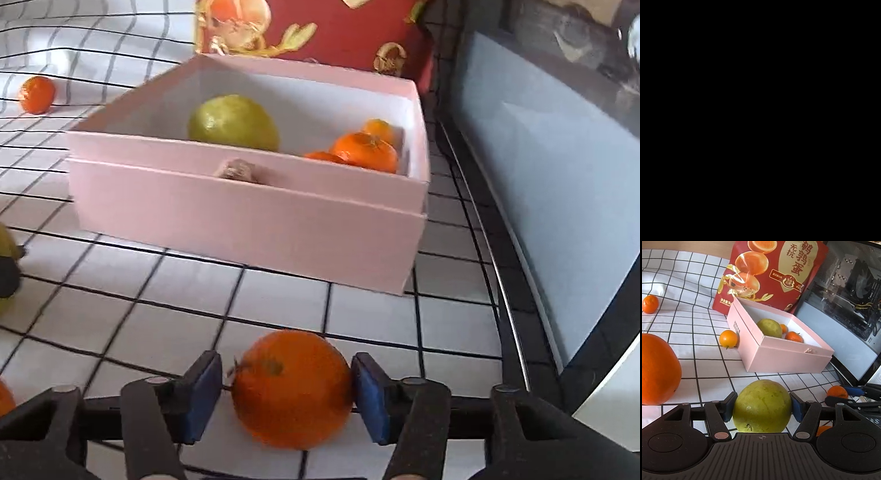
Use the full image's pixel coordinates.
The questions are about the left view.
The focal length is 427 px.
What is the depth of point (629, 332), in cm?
9.0
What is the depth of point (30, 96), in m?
0.395
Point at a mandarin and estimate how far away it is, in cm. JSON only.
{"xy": [291, 389], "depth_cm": 11.7}
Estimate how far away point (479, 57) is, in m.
0.301
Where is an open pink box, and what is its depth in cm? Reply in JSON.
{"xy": [245, 218], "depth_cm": 21.2}
